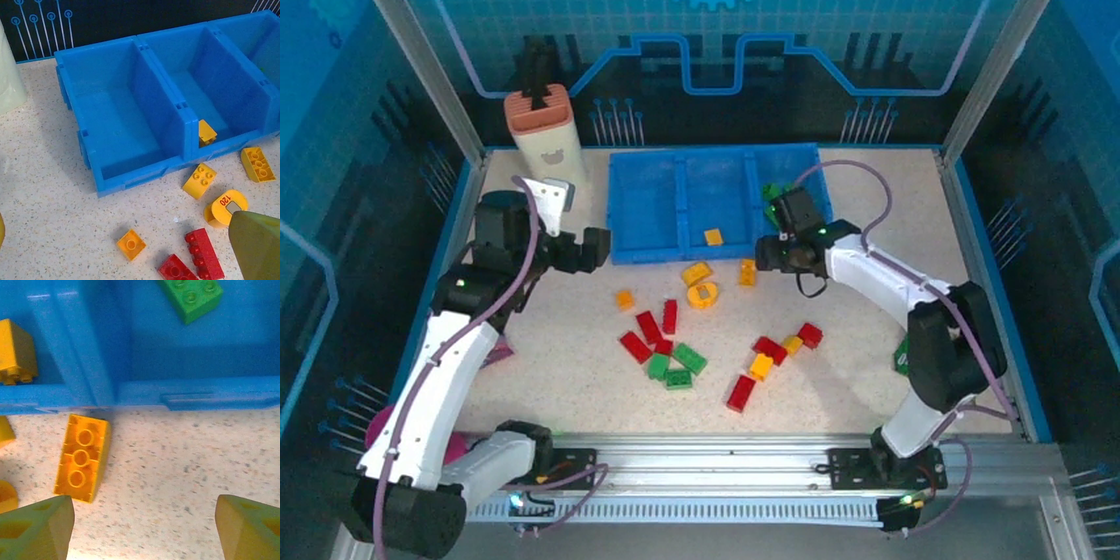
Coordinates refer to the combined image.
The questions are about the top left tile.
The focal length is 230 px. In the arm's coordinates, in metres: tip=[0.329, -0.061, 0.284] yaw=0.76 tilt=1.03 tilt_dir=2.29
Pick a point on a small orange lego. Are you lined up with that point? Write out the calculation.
Small orange lego: pixel (131, 243)
Where the gripper would land if lowered vertically: (104, 264)
Offset right in the image ~ 0.038 m
Offset up in the image ~ 0.026 m
Image right, in the arm's axes = (cos(yaw), sin(yaw)) = (cos(0.76), sin(0.76)) = (0.725, 0.689)
Image up, in the arm's axes = (-sin(yaw), cos(yaw)) = (-0.689, 0.725)
Move = offset right * image right + offset up * image up = 0.038 * (0.725, 0.689) + 0.026 * (-0.689, 0.725) = (0.010, 0.045) m
New position = tip + move = (0.329, -0.061) + (0.010, 0.045) = (0.339, -0.016) m
Length of the move = sqrt(0.010**2 + 0.045**2) = 0.046 m
Lined up (within 0.02 m)? 0.046 >= 0.02, so no
